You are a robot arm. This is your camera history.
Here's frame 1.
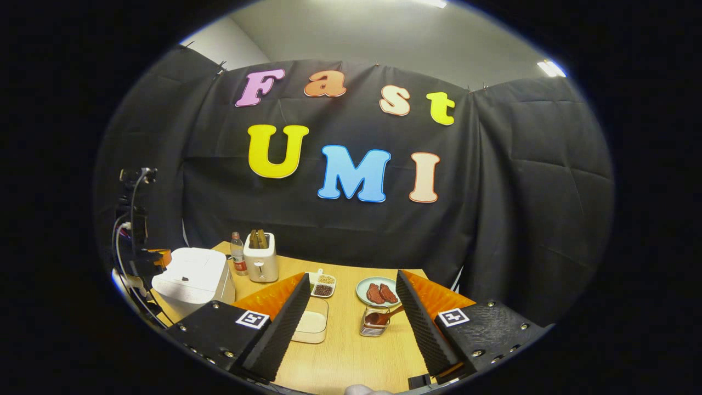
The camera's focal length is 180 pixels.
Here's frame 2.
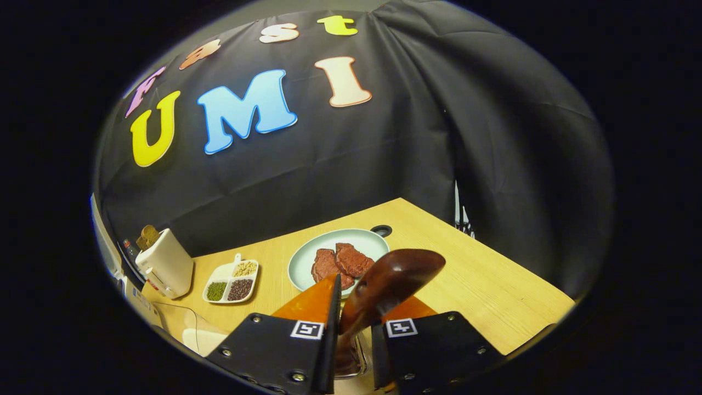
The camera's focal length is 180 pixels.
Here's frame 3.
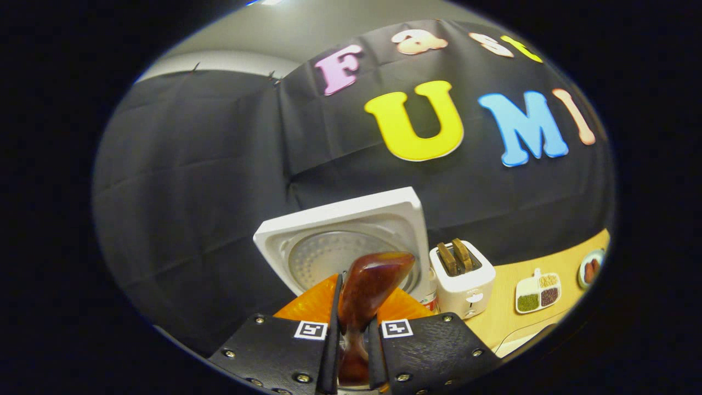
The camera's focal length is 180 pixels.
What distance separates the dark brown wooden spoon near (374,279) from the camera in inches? 3in
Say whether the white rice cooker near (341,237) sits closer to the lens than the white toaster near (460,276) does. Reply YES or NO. YES
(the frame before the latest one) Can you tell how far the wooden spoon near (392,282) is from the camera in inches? 2in
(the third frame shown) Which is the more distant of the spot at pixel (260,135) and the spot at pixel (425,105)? the spot at pixel (260,135)
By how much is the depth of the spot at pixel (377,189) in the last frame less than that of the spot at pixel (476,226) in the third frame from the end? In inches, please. 8in
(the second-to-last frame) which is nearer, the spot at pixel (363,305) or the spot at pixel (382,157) the spot at pixel (363,305)
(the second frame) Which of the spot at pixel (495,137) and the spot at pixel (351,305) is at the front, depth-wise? the spot at pixel (351,305)
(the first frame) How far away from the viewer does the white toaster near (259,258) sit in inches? 21in
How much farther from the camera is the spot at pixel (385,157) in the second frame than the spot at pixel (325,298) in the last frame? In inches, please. 21in
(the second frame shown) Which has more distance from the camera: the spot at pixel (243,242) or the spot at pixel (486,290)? the spot at pixel (243,242)
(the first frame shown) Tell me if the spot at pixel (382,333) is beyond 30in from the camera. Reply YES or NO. NO
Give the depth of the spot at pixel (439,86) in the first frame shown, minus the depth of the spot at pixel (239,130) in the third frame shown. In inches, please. 6in
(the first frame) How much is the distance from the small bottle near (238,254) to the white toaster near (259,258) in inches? 5in
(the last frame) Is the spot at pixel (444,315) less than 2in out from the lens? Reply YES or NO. NO
